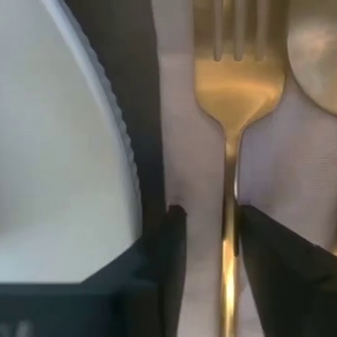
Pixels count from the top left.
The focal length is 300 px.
claw alignment to the napkin near (x=301, y=187): 0.024 metres to the right; 0.017 metres up
delta to the gold fork near (x=232, y=84) (gripper frame): 0.002 metres to the right; 0.048 metres up; 0.003 metres back
